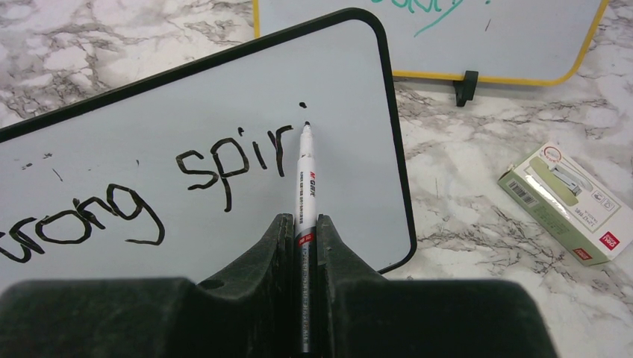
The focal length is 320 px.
[INFO] 3D distance between the point at column 26, row 252 and the point at column 577, row 319 (centimeters): 43.6
[INFO] 3D distance between the point at column 599, row 211 and the point at column 379, row 224 (centimeters): 21.1
[INFO] 3D distance between the point at column 154, row 92 and the point at column 471, row 158 (centimeters): 31.1
[INFO] depth difference (the point at column 599, row 211 farther than the point at column 26, row 252) (centimeters): 9.2
[INFO] distance from camera to the point at column 577, row 319 (centimeters): 29.2
